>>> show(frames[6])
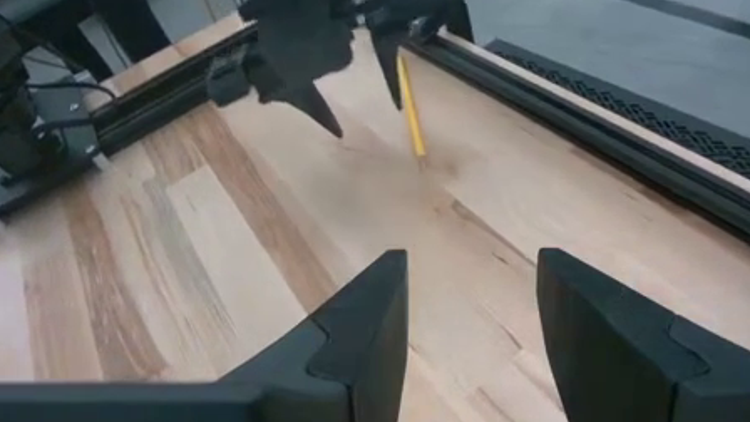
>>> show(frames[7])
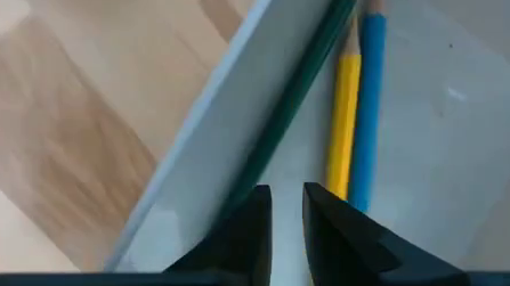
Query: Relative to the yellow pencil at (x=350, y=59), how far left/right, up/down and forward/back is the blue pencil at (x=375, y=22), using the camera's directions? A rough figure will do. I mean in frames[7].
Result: right by 9 millimeters, up by 13 millimeters, back by 0 millimeters
